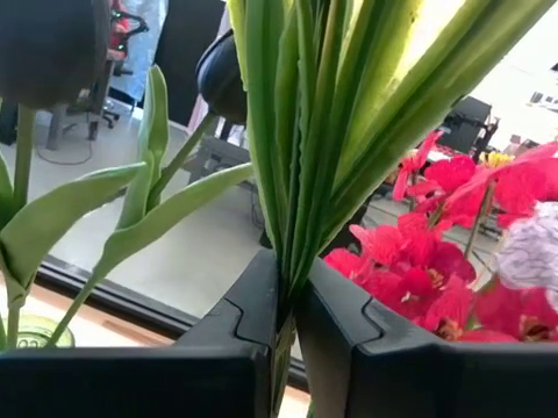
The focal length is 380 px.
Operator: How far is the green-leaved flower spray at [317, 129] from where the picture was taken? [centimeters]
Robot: The green-leaved flower spray at [317, 129] sits about 8.4 centimeters away.
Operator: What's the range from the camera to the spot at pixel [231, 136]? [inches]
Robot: Depth: 116.8 inches.
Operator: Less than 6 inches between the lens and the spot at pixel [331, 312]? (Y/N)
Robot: Y.
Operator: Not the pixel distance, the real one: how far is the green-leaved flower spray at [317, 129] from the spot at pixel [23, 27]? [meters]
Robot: My estimate is 0.067 meters.
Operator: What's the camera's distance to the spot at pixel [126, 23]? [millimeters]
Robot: Estimated at 3239 millimeters.
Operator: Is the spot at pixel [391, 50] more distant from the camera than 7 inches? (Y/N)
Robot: N.
